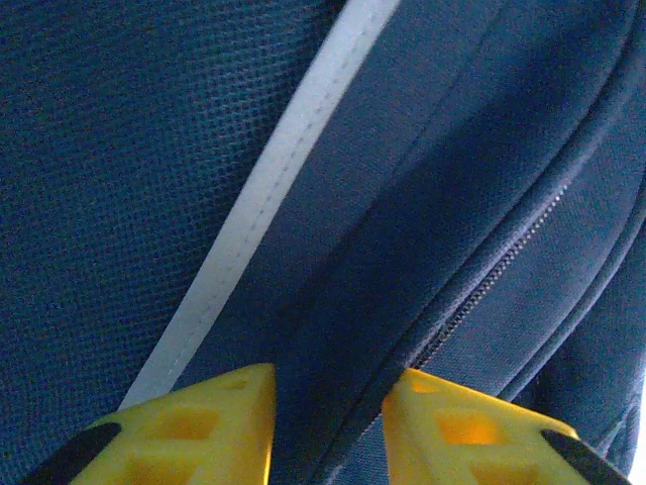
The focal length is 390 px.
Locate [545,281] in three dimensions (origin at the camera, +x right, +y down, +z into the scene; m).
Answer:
(0.060, 0.011, 0.104)

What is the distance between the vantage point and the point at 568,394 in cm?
12.4

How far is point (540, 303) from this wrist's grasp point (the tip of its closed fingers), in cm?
6.1

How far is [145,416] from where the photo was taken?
0.066m

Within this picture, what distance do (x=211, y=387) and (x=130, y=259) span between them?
0.035 metres

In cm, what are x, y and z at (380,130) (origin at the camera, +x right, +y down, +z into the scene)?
(1.3, -2.4, 8.6)

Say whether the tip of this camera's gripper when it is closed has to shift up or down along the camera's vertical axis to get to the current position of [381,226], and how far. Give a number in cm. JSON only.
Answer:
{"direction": "up", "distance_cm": 3.8}

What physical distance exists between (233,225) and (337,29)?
4.6 cm

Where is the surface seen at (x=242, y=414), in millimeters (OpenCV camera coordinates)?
(-14, 30, 67)

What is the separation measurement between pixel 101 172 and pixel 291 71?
4.6 centimetres

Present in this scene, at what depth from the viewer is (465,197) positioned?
3.34 inches

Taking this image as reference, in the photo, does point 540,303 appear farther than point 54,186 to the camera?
Yes

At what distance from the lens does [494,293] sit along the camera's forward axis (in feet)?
0.333

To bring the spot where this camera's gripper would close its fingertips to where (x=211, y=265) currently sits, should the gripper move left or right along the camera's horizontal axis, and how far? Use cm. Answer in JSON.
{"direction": "left", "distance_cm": 2.6}

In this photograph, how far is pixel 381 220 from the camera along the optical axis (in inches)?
3.61

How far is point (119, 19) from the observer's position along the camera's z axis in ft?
0.248

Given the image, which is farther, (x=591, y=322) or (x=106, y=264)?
(x=591, y=322)

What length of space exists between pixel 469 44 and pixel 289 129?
0.151ft

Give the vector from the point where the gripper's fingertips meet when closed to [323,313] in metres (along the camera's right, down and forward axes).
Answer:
(-0.001, -0.017, 0.002)

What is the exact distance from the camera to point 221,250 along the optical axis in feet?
0.280

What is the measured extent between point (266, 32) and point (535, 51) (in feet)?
0.199

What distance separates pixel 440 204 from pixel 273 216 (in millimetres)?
37

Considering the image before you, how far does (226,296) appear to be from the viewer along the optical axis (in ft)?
0.294

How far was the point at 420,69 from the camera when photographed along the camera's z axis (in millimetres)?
85

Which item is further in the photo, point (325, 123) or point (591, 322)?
point (591, 322)
